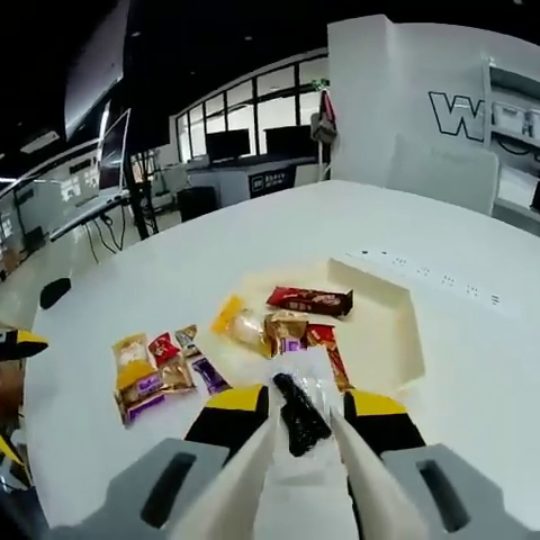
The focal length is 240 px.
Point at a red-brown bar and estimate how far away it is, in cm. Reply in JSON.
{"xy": [312, 300], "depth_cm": 25.6}
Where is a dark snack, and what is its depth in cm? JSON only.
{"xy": [298, 414], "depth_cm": 10.4}
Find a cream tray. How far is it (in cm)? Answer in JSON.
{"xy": [407, 332], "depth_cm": 20.9}
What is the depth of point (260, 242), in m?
0.443
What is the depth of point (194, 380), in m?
0.193
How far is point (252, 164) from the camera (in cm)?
196.8
